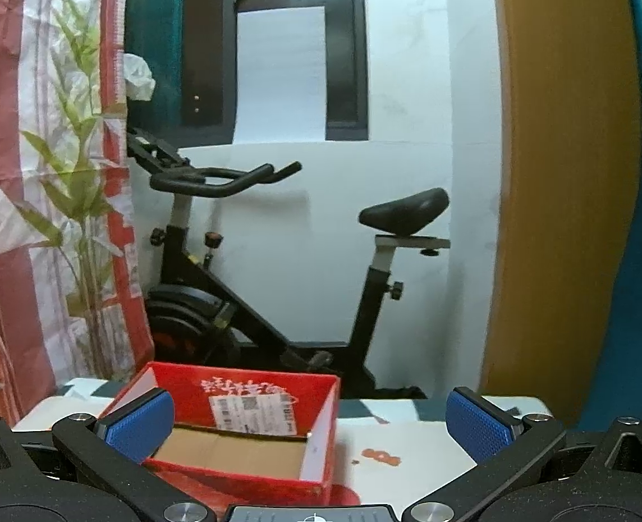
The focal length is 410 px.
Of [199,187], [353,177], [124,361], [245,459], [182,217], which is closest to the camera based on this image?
[245,459]

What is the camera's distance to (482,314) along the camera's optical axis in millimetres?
933

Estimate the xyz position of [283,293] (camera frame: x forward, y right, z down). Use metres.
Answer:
(1.444, -0.129, 0.111)

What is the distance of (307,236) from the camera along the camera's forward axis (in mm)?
1397

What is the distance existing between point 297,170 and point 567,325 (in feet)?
2.854

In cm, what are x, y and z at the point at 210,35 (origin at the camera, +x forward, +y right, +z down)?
(145.5, -42.6, -90.0)

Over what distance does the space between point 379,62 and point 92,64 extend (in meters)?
0.859

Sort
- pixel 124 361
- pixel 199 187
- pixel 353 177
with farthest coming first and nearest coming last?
pixel 353 177 → pixel 124 361 → pixel 199 187

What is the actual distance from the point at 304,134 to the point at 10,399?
4.002ft

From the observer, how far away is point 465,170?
3.694ft

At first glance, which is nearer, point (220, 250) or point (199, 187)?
point (199, 187)

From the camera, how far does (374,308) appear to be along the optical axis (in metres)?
1.131

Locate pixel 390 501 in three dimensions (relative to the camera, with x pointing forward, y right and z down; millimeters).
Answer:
(492, 96, 320)

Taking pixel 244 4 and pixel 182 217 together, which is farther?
pixel 244 4

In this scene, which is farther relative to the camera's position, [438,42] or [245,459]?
[438,42]

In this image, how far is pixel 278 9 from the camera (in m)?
1.373

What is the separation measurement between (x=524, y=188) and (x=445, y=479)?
52.4 centimetres

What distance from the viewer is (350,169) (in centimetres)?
134.0

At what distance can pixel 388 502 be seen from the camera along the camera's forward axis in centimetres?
49.2

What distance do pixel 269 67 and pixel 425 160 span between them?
2.164ft

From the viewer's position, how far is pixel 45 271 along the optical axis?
2.327ft

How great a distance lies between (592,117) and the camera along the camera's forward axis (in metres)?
0.659

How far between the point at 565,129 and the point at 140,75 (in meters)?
1.395
